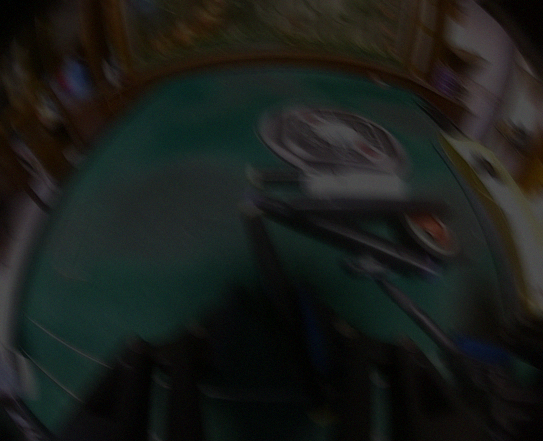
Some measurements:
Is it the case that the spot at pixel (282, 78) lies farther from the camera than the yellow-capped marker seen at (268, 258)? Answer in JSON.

{"estimate": true}

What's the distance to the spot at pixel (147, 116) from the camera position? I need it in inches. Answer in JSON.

{"estimate_in": 11.7}

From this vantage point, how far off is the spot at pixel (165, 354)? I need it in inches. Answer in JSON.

{"estimate_in": 2.6}

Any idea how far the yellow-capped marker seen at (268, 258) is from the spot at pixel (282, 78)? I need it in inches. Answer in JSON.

{"estimate_in": 17.9}

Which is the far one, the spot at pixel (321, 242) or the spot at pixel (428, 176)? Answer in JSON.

{"estimate": "spot at pixel (428, 176)"}

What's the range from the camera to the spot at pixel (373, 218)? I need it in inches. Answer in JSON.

{"estimate_in": 5.3}

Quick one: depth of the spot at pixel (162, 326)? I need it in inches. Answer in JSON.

{"estimate_in": 4.5}

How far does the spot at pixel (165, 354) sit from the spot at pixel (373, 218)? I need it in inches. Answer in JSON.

{"estimate_in": 5.8}

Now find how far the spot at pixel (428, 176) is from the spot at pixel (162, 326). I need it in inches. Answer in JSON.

{"estimate_in": 12.4}

